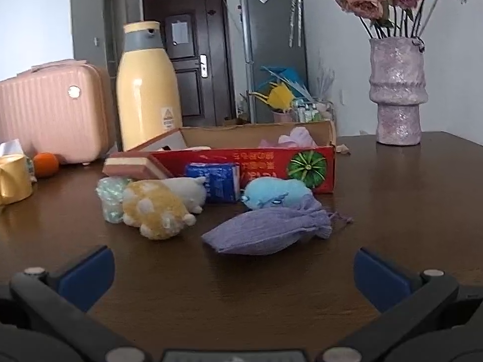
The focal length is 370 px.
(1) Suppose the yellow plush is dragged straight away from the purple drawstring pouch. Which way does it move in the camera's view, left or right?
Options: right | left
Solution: left
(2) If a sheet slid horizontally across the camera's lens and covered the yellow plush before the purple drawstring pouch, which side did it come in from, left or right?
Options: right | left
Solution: left
